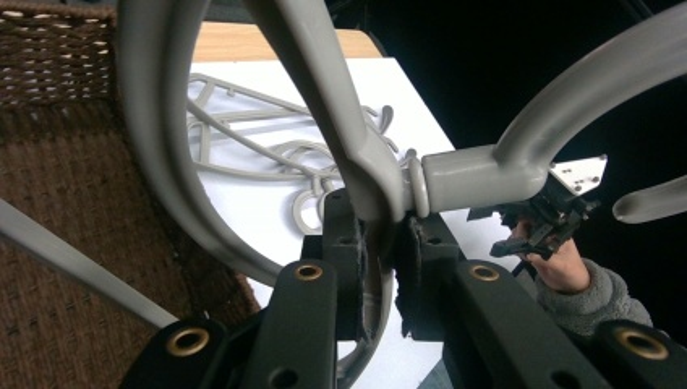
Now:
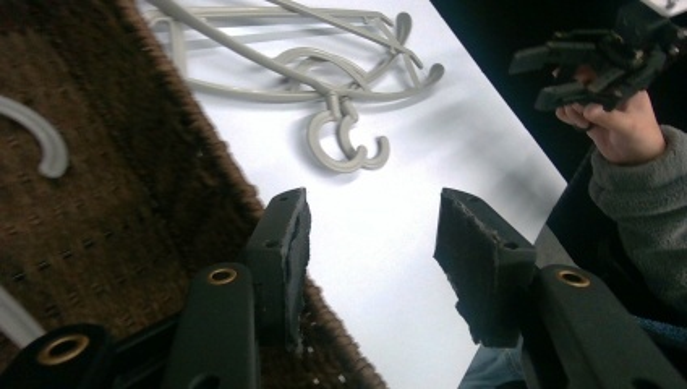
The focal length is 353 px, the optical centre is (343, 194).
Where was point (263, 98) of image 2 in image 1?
[263, 178]
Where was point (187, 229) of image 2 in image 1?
[196, 276]
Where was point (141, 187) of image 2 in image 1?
[168, 242]
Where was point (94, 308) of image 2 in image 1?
[128, 325]
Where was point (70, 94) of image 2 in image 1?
[130, 176]
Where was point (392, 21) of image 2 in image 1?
[377, 113]
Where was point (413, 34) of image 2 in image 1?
[395, 122]
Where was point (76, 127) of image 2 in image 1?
[131, 199]
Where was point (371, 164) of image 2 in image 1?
hidden
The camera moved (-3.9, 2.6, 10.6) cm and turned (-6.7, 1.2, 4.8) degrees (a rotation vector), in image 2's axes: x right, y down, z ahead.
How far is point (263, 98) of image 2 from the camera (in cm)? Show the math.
Same point in image 1: (263, 178)
Lens distortion: small
Corrected for the turn = (263, 178) rotated by (6.7, -1.2, -4.8) degrees = (251, 143)
Parallax in y = 143 − 98 = 45 px
Pixels from centre = 143 − 194 = -51 px
Depth = (focal length × move down − pixels from centre × move ahead) / parallax = (353 × 2.6 − (-51) × 10.6) / 45 = (917.8 − (-540.6)) / 45 = 1458.4 / 45 = 32.4 cm
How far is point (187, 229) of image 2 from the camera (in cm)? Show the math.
Same point in image 1: (196, 276)
Lens distortion: small
Corrected for the turn = (196, 276) rotated by (6.7, -1.2, -4.8) degrees = (196, 246)
Parallax in y = 246 − 229 = 17 px
Pixels from centre = 246 − 194 = 52 px
Depth = (focal length × move down − pixels from centre × move ahead) / parallax = (353 × 2.6 − 52 × 10.6) / 17 = (917.8 − 551.2) / 17 = 366.6 / 17 = 21.6 cm
